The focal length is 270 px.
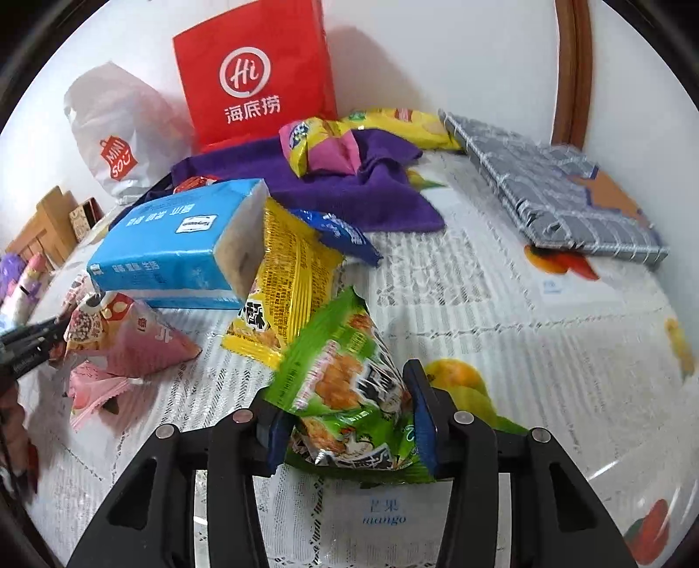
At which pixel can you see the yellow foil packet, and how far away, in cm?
(288, 279), 12.2 cm

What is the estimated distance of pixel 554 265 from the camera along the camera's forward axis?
6.66 inches

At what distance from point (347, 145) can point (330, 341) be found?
10.77 inches

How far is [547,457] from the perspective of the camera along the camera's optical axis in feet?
0.169

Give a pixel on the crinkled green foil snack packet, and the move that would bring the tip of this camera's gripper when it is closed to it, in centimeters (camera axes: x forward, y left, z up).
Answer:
[345, 384], offset (-4.7, 0.4, 0.9)

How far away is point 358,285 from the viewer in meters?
0.174

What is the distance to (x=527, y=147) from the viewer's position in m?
0.330

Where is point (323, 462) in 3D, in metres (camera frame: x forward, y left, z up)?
(0.082, 0.011, -0.058)

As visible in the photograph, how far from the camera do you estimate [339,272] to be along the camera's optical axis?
18.2 centimetres

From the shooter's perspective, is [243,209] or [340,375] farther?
[243,209]

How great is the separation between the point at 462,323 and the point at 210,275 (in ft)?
0.484

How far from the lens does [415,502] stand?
85mm

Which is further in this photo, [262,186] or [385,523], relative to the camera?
[262,186]

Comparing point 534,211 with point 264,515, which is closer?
point 264,515

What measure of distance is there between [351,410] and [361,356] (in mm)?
19

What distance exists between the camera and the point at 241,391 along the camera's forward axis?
129mm

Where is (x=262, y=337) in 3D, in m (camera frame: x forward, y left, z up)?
(0.129, 0.046, -0.020)

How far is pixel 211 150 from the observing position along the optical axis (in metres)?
0.347

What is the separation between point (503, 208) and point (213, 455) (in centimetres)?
28.4
